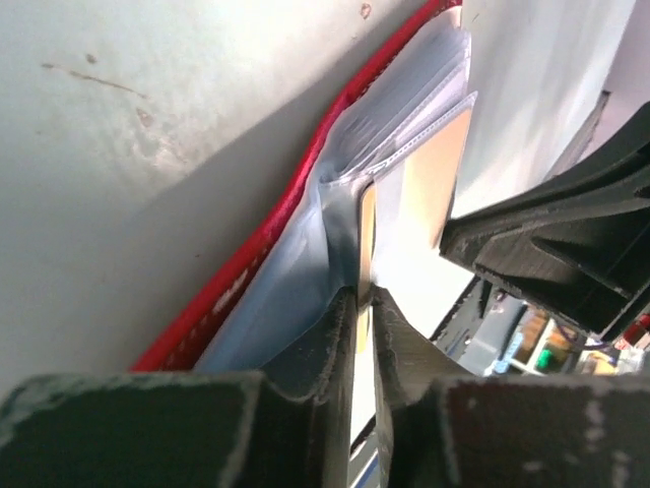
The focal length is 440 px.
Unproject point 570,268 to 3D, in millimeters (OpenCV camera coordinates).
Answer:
(106, 11, 179)

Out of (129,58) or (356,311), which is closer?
(129,58)

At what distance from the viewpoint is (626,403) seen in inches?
1.18

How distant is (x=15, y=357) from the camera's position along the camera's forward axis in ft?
0.26

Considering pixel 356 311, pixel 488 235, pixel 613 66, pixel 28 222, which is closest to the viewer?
pixel 28 222

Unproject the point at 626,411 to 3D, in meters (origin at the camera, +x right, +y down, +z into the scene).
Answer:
(0.022, 0.012, 0.030)

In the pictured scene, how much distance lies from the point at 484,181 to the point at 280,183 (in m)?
0.19

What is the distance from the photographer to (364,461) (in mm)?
308

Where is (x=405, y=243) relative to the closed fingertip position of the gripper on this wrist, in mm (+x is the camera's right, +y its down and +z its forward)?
(17, -19, 12)

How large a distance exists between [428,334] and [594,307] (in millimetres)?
147

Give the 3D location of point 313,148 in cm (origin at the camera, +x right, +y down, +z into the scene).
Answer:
(-0.3, -2.4, 11.2)

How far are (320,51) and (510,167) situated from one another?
0.787 feet

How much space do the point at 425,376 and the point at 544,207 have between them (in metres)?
0.13

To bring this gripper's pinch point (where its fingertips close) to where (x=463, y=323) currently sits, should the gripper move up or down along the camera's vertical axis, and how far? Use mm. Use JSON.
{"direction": "down", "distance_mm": 55}

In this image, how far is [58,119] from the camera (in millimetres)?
69

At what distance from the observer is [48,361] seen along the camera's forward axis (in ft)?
0.28

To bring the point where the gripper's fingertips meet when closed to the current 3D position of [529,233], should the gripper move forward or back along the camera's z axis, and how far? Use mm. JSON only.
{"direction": "forward", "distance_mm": 20}

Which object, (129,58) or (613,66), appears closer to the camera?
(129,58)

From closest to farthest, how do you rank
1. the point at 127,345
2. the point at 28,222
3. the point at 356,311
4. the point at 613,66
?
the point at 28,222, the point at 127,345, the point at 356,311, the point at 613,66

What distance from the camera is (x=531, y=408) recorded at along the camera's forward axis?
31mm

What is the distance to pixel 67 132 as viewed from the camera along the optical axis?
71mm

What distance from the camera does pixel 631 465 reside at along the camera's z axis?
0.03 metres

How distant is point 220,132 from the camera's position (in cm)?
9.3

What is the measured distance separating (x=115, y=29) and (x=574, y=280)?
0.19m

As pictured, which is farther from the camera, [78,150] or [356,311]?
[356,311]

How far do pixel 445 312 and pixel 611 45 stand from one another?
37.4 centimetres

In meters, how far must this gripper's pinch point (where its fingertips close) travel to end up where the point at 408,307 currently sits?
0.10
